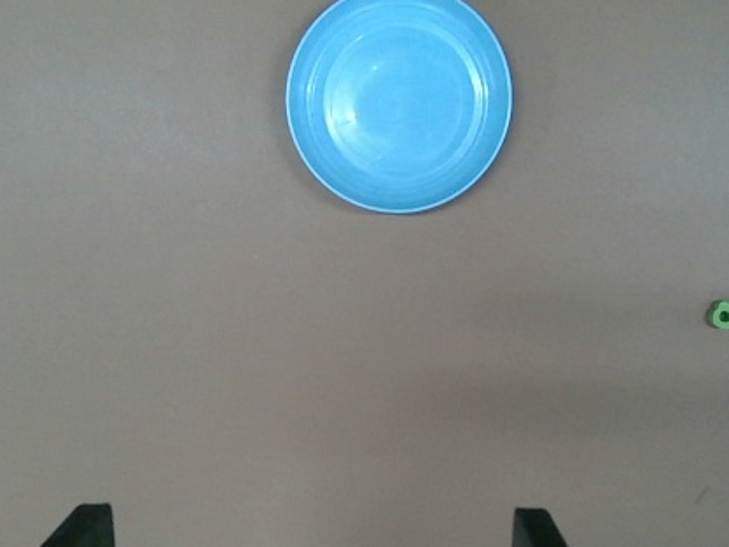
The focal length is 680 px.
- How much distance separates the camera from the spot at pixel (x=560, y=250)?
- 64.4 cm
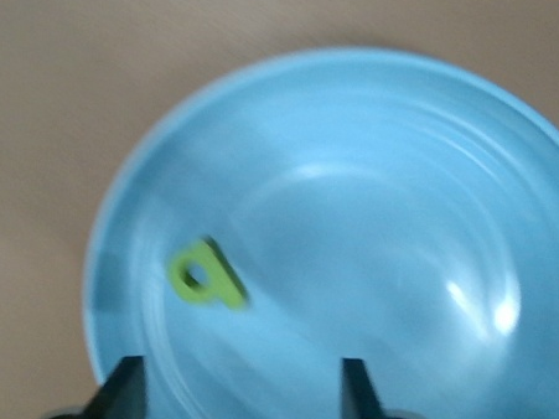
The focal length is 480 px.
- How much distance separates the camera from the spot at pixel (x=186, y=92)?
- 19.6 cm
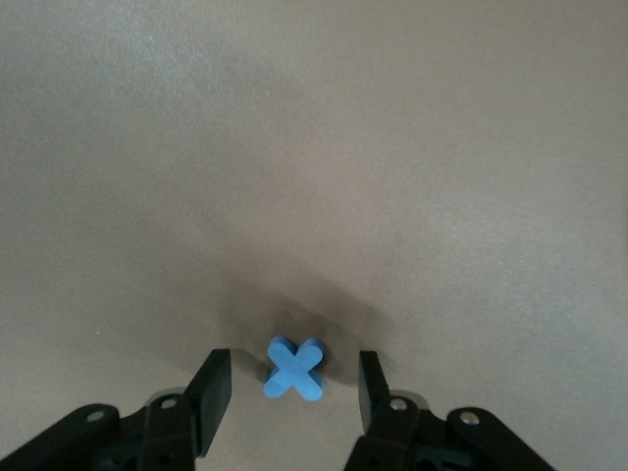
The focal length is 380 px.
- How much distance separates the camera from the spot at pixel (x=282, y=138)?
- 14.4 cm
